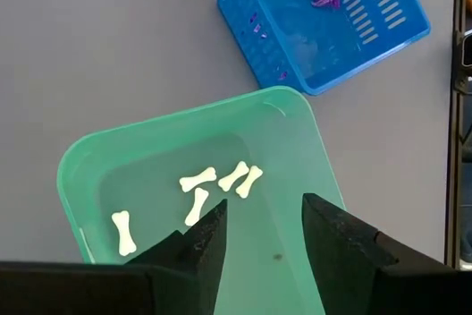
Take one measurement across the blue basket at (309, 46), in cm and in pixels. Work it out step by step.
Actual size ~ 13.6 cm
Edge pixels: (238, 43), (409, 43)
Size in the image = 409 - 238 = 171 px
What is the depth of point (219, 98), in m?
0.22
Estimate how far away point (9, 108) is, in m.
0.16
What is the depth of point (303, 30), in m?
0.26
